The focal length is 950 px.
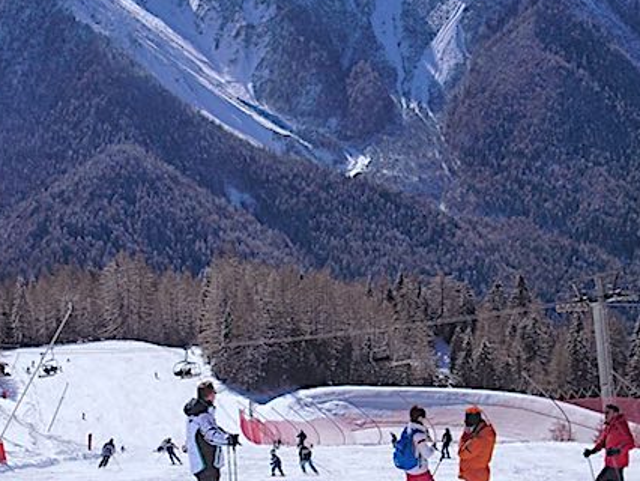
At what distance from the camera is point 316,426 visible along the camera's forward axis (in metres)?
66.0

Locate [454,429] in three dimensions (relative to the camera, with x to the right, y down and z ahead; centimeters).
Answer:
(846, 1192, 5917)

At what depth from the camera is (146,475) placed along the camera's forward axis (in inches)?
904

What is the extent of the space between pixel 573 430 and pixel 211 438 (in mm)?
51911

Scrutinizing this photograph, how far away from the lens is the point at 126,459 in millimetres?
33430

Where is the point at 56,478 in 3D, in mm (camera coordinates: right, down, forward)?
(-5985, 5427, 21304)

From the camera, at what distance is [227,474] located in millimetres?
25528

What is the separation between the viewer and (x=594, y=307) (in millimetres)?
33804

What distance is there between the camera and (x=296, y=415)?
7873cm

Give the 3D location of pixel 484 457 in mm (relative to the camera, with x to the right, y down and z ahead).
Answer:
(1994, 2642, 11376)

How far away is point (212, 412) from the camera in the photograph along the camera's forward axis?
11.5 m

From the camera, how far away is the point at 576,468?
25.7 m

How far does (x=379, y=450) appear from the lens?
4072 centimetres
